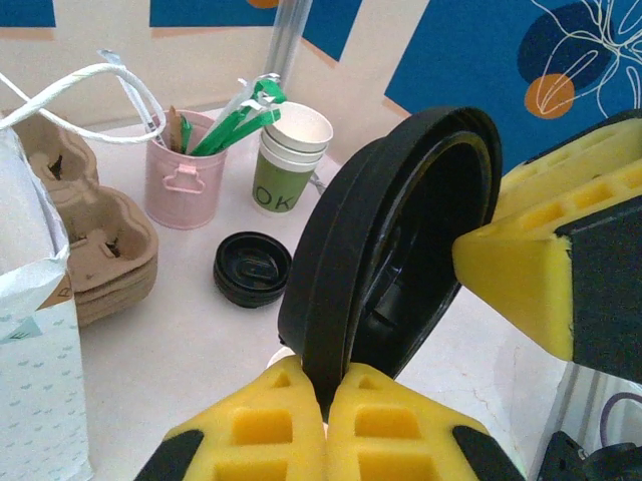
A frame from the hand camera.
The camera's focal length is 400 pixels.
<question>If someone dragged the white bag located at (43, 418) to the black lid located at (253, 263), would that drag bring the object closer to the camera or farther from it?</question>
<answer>farther</answer>
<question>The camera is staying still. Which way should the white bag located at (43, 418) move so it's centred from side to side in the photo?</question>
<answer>right</answer>
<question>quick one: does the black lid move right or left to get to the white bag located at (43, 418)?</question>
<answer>left</answer>
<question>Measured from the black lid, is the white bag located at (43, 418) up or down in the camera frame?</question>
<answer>down</answer>
